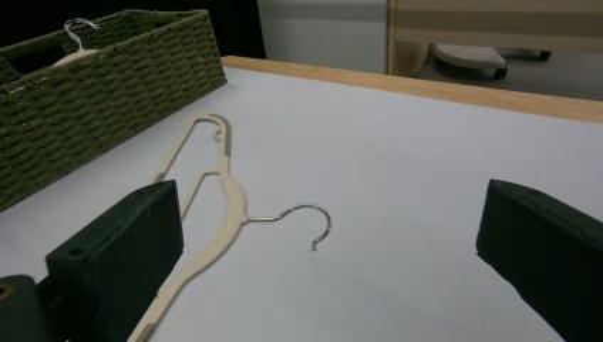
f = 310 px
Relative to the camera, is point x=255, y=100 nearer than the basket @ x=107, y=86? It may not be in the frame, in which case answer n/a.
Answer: no
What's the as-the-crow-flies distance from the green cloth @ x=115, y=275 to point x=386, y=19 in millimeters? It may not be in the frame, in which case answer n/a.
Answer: n/a
